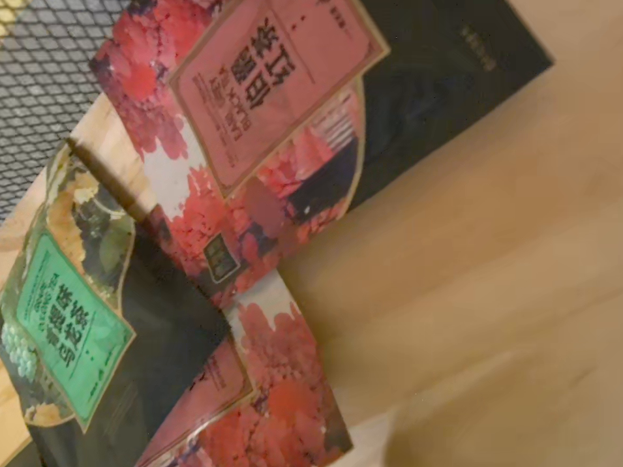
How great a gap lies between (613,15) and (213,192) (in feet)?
0.290

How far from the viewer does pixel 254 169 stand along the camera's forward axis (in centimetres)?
10.9

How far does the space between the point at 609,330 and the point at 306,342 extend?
0.193 ft

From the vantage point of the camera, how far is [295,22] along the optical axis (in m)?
0.104

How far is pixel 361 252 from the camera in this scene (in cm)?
10.3

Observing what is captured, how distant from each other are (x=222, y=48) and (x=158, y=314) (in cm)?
6.7

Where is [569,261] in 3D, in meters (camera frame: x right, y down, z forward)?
(0.048, 0.005, 0.087)

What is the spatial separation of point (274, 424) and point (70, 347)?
0.246 ft

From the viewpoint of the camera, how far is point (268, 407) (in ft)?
0.339

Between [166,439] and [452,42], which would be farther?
[166,439]

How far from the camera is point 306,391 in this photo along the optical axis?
10.0 cm

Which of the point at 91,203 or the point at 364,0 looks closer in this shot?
the point at 364,0

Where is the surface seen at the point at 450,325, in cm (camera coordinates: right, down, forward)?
(2.9, 1.8, 9.5)

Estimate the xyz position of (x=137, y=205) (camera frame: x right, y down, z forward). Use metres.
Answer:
(-0.052, -0.008, 0.129)

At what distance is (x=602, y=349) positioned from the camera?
0.279 ft

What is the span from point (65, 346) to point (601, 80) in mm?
151

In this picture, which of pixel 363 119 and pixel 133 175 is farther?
pixel 133 175

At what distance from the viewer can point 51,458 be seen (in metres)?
0.138

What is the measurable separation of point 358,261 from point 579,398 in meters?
0.049

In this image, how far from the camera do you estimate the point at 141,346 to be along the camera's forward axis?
11.8cm

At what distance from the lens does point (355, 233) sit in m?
0.103
